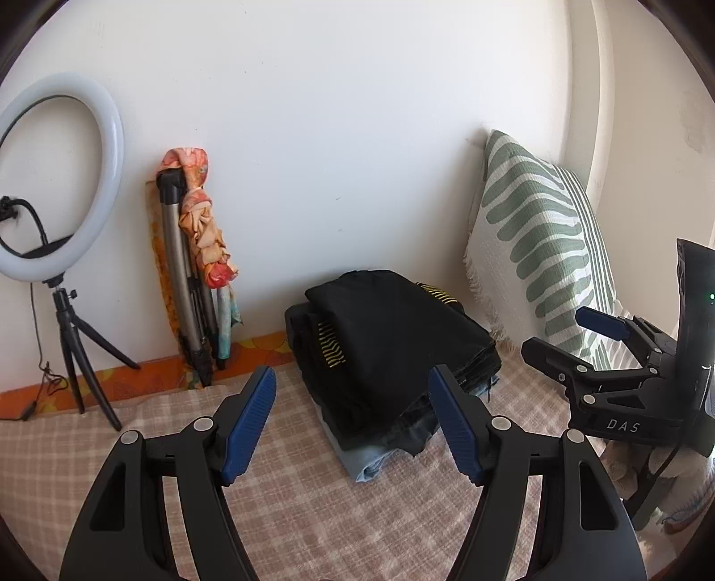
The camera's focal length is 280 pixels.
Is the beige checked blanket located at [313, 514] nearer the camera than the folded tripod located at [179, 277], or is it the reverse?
The beige checked blanket
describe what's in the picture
Black gripper jaws with blue pads are in front of a pile of dark folded clothes on a checked cover, with a ring light, a folded stand and a patterned pillow along a white wall.
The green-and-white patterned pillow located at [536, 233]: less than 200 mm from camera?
No
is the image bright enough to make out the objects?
Yes, the scene is well lit and the main objects are clear.
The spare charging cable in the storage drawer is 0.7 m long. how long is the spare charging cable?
The spare charging cable is 0.7 m long.
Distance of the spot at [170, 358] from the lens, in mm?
393 mm
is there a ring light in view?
Yes, on the left.
